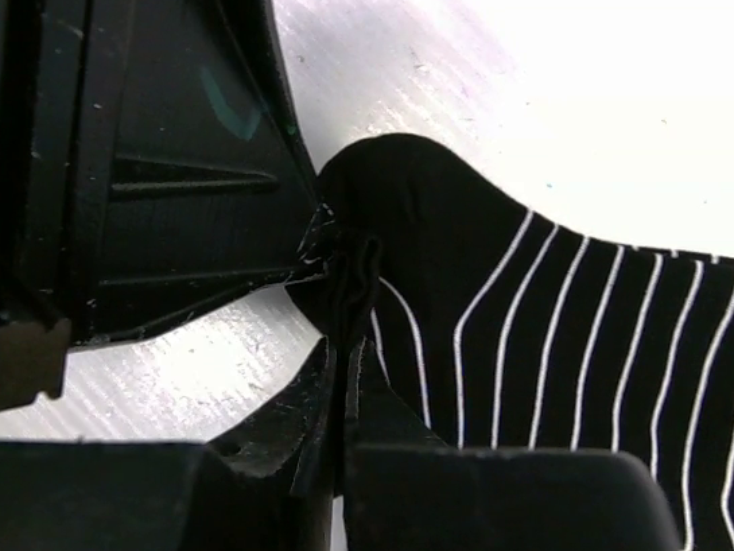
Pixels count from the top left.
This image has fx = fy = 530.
Between the surface at column 408, row 202 and the surface at column 206, row 200, the one more in the foreground is the surface at column 206, row 200.
The camera sees the surface at column 66, row 243 at a depth of 63 mm.
Relative to the camera, the surface at column 535, row 319 sits at a depth of 150 mm.
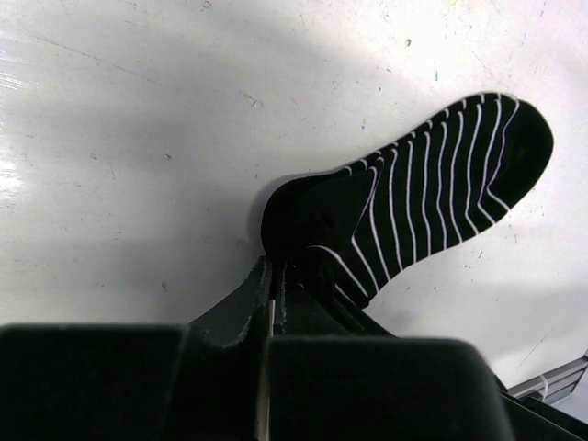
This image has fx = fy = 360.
Between the surface at column 237, row 75 and the surface at column 432, row 210, the one more in the foreground is the surface at column 237, row 75.
The camera sees the surface at column 93, row 191 at a depth of 115 mm.
Relative to the camera, the surface at column 90, row 175 sits at a depth of 113 mm.
